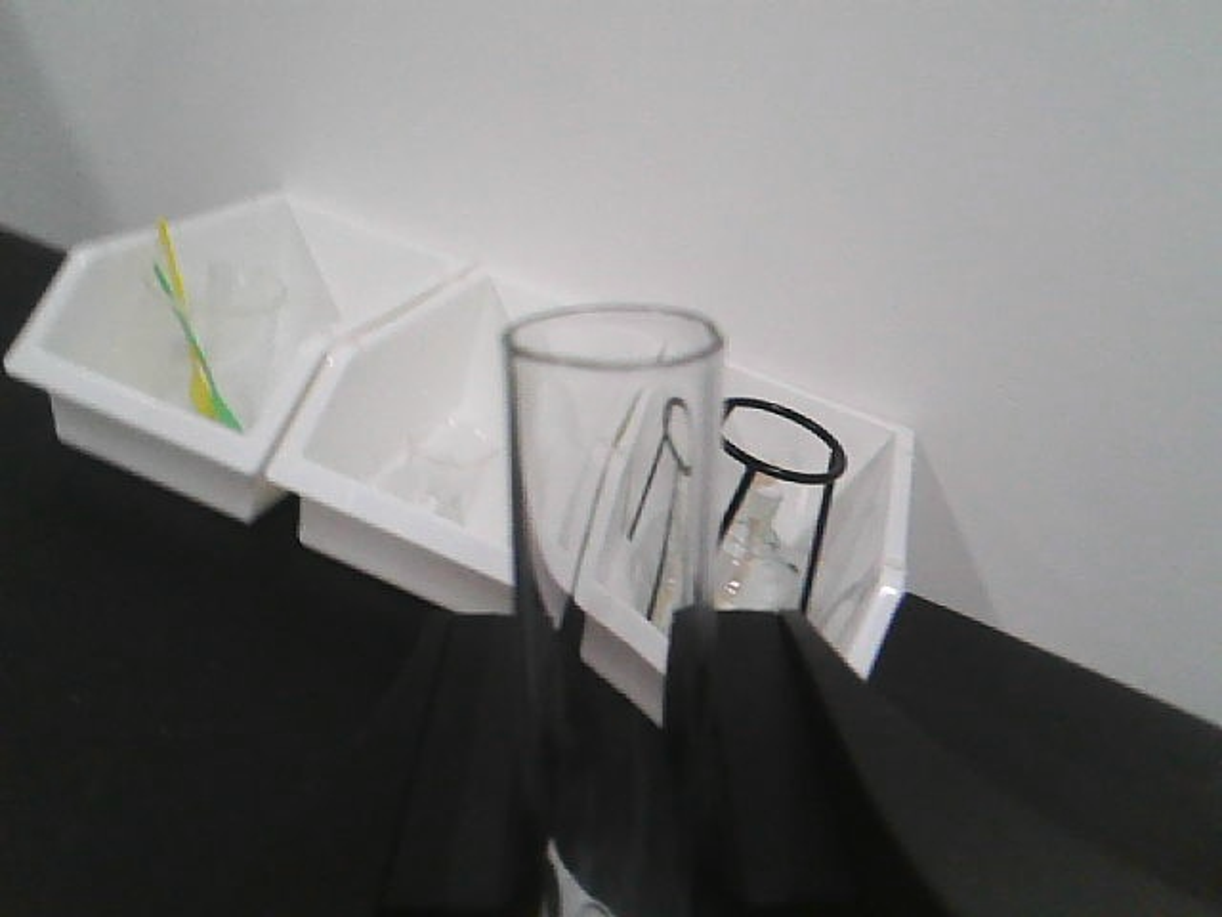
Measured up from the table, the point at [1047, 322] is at 206 mm.
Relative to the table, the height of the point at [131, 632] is 0 mm.
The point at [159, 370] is 34 mm above the table.
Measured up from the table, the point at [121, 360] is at 46 mm.
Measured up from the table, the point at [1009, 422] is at 139 mm.
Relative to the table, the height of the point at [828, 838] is 292 mm.
